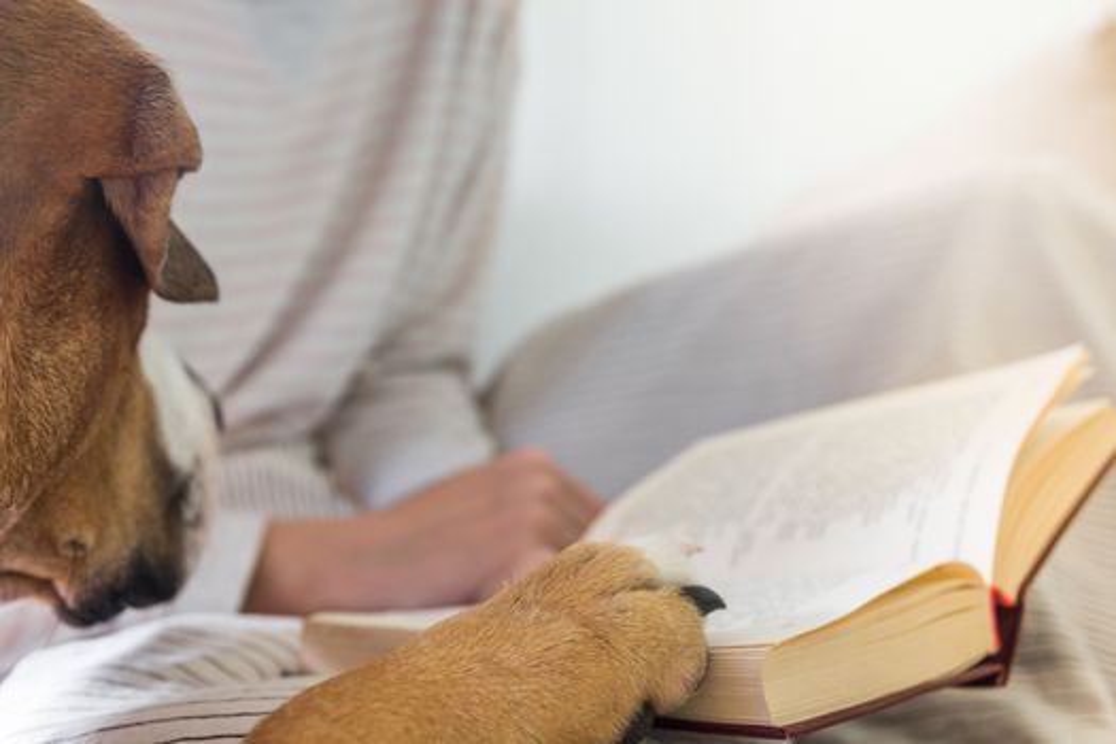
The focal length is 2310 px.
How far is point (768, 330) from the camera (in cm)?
91.3
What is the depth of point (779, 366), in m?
0.901
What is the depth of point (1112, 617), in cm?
67.1
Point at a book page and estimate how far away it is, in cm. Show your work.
Pixel: (842, 496)
Edges: (587, 538), (1080, 364)
Span in the image = sqrt((1080 - 587)^2 + (538 - 364)^2) = 523 px
Actual span: about 15.0 cm
Depth = focal length * actual span / span in the image = 2310 * 15.0 / 523 = 66.3 cm
